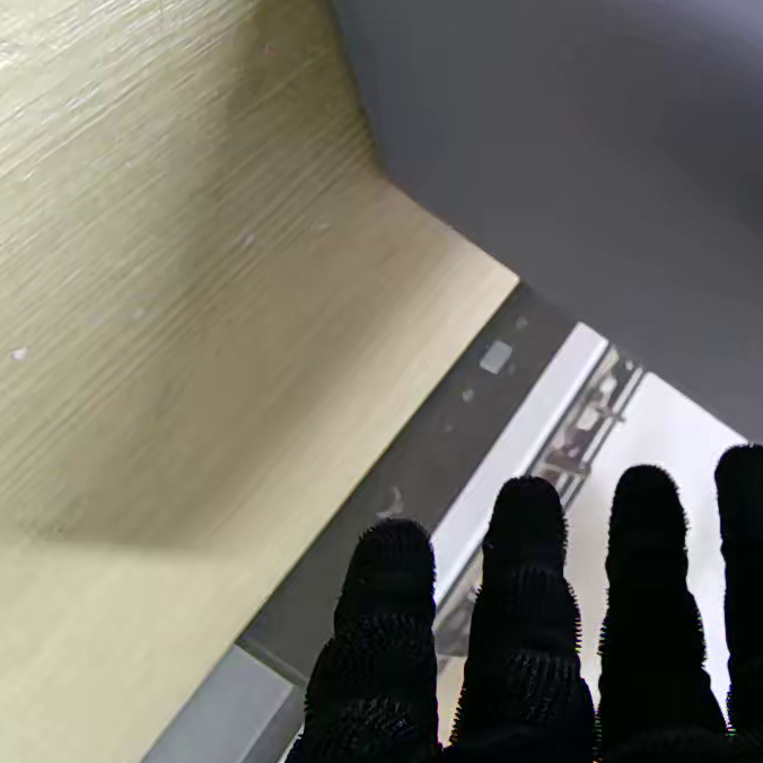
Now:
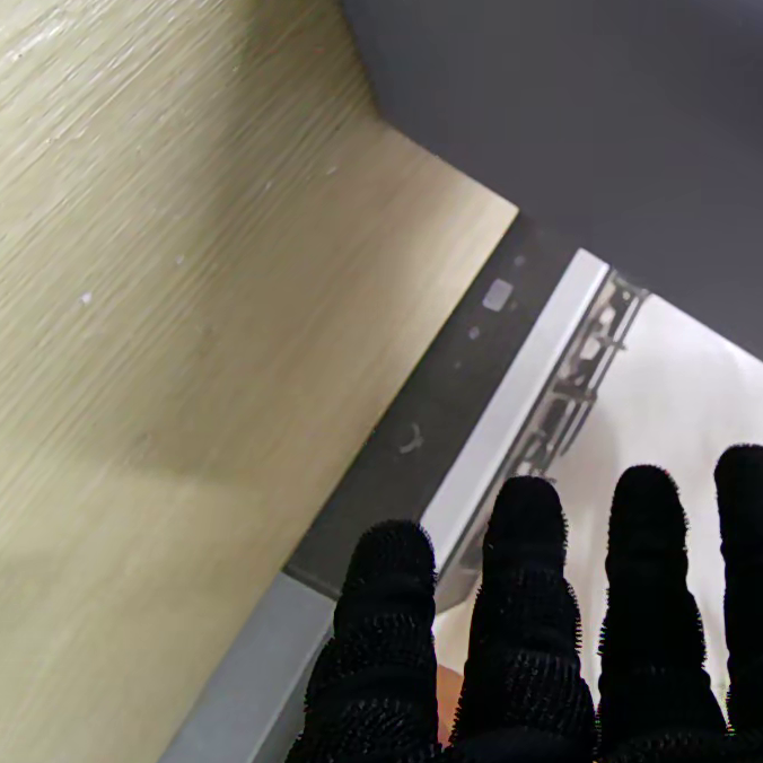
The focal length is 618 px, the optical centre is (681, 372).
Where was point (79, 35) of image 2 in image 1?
[34, 72]
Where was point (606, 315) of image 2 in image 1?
[607, 385]
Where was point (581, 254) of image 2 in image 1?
[581, 327]
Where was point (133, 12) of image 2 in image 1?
[103, 52]
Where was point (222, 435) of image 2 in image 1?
[174, 500]
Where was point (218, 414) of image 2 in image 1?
[170, 479]
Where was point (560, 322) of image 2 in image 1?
[559, 387]
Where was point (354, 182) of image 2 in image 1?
[348, 239]
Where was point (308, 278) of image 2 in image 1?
[288, 336]
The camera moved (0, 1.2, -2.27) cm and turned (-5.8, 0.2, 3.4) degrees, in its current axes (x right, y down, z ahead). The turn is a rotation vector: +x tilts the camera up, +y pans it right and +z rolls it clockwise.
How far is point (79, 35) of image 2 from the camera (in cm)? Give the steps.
In image 1: (34, 72)
Lens distortion: too large to triangulate
Estimated depth: about 15.0 cm
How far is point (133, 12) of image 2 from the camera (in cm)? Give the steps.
In image 1: (103, 52)
Lens distortion: too large to triangulate
Estimated depth: about 16.0 cm
